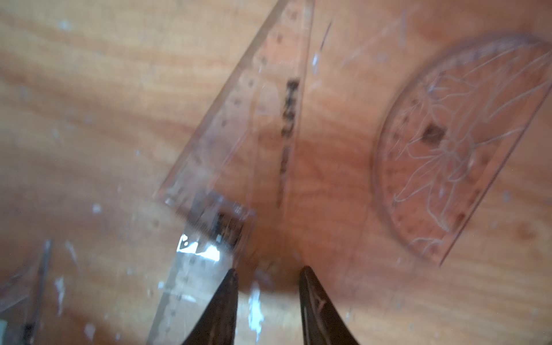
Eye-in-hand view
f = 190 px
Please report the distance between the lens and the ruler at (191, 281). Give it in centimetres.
9.9 cm
